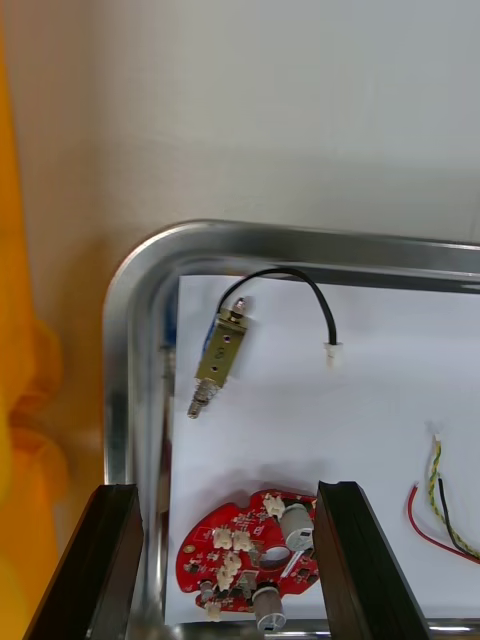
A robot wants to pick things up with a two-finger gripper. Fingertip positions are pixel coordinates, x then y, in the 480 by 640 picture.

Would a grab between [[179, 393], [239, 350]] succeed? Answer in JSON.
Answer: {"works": false, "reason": "finger_hits_object"}

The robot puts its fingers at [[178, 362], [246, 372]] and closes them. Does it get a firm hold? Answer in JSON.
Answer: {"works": true}

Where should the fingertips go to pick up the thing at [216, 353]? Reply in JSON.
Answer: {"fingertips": [[176, 345], [251, 369]]}

